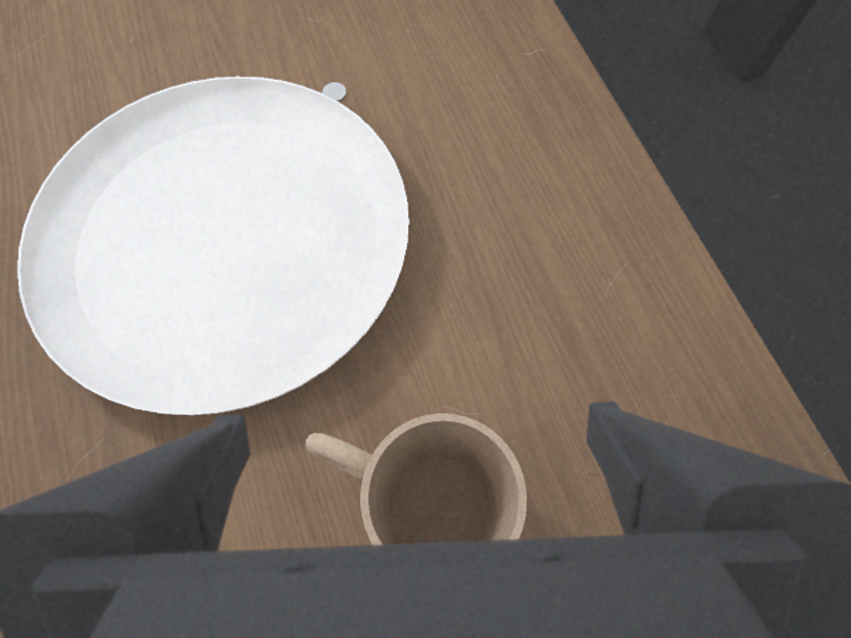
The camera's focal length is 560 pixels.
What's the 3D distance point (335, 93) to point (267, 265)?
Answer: 6.2 inches
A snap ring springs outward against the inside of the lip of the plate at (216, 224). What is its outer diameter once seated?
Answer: 9.8 inches
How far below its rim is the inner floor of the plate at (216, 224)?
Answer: 0.8 inches
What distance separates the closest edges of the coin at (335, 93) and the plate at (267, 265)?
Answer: 1.1 inches
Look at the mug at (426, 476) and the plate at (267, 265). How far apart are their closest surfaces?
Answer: 1.5 inches
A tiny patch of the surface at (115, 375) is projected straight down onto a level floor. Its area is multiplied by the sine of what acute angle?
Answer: 58 degrees
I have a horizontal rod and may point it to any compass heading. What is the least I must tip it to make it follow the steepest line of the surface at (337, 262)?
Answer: 0 degrees
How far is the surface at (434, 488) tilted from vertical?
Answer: 90 degrees
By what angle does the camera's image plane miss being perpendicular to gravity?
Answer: 22 degrees
